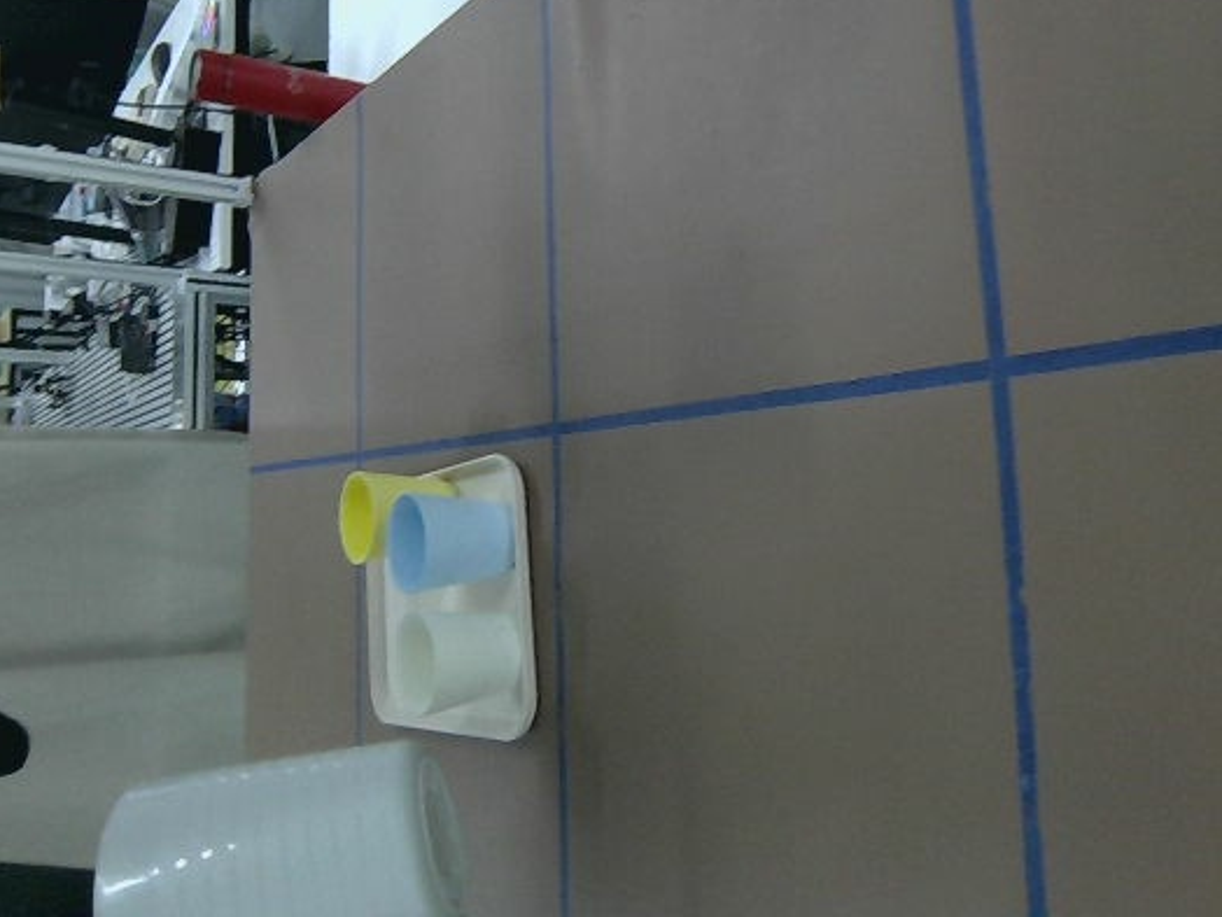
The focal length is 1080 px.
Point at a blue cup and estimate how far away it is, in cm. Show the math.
Pixel: (444, 542)
Edge pixels: (388, 542), (514, 542)
Span in the image = 514 - 388 = 126 px
Physical span ~ 9.9 cm
Distance from the camera = focal length * physical span / span in the image = 1080 * 9.9 / 126 = 84.9 cm
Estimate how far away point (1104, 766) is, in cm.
44.5
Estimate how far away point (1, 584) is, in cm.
172.4
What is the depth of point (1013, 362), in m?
0.492
